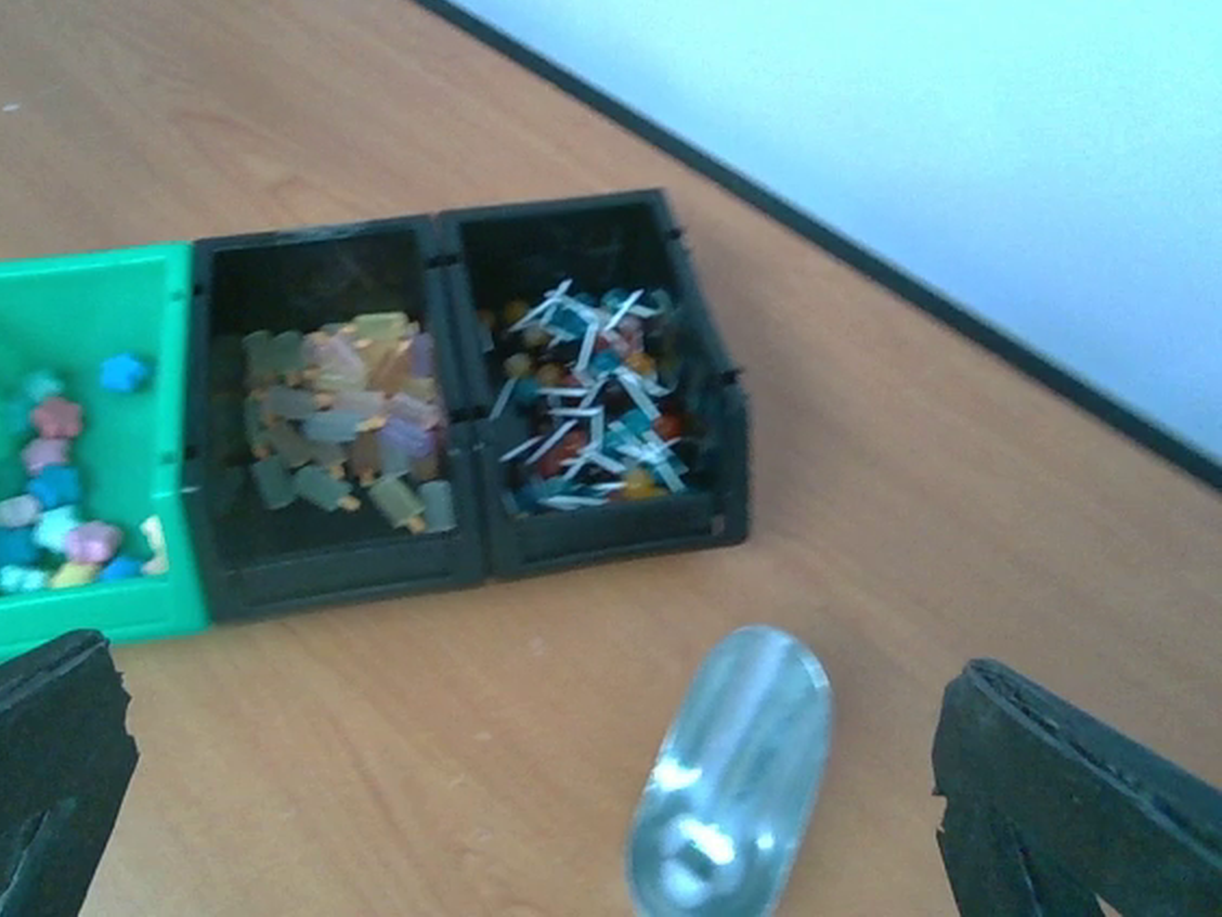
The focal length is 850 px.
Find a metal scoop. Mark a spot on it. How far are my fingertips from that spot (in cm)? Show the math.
Where the fingertips would meet: at (539, 696), depth ≈ 9.5 cm
Metal scoop: at (729, 798), depth ≈ 31.0 cm
Ahead = object depth − fingertip depth = 31.0 − 9.5 = 21.5 cm
Right of the fingertips ≈ 7.2 cm
Down from the fingertips ≈ 11.5 cm
Distance = √(ahead² + right² + down²) = √(21.5² + 7.2² + 11.5²) = 25.4 cm
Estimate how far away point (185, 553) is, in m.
0.349
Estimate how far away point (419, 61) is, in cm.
62.6
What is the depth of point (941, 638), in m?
0.393
